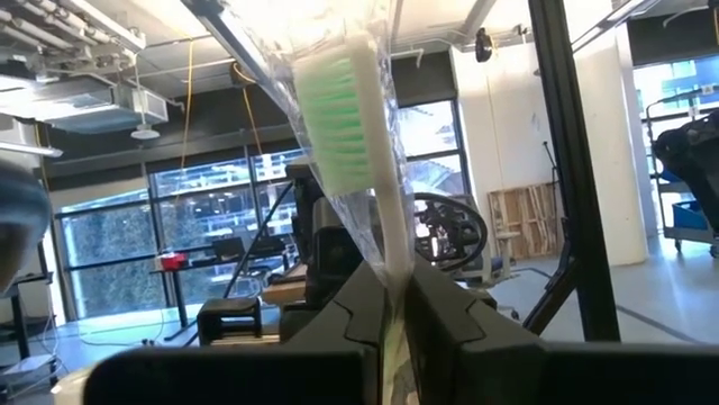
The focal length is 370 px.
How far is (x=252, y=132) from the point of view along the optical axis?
4553 millimetres

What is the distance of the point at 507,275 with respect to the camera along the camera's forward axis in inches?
108.60

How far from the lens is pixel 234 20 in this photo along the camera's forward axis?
2204 mm

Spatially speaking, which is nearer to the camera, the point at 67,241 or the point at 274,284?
the point at 274,284

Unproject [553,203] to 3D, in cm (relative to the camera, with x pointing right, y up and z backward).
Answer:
(235.9, 3.5, -445.6)

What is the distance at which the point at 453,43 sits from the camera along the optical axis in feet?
14.226

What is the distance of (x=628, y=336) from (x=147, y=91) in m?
5.173

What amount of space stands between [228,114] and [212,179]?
0.846 meters

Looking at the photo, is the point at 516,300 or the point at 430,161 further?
the point at 430,161

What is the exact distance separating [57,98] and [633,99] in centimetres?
596.0

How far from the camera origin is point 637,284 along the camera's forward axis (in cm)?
335.0

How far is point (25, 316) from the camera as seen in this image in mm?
3728

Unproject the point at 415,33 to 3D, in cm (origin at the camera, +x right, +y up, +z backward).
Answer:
(59.7, 193.0, -405.1)

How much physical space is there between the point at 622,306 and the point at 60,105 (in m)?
5.736

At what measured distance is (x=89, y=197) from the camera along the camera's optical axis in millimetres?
4658

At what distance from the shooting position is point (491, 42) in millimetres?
4145

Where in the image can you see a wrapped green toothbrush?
(343, 117)

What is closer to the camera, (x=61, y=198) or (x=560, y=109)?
(x=560, y=109)
